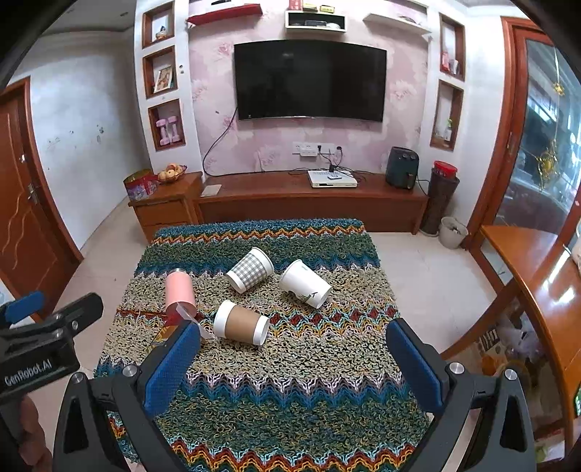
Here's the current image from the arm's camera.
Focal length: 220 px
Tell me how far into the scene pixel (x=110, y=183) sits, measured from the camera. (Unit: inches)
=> 75.3 in
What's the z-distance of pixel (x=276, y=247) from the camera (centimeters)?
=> 58.0 cm
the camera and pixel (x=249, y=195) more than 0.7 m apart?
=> yes
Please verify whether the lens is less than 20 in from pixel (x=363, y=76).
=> no
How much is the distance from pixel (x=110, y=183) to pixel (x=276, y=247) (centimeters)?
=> 266.9 cm
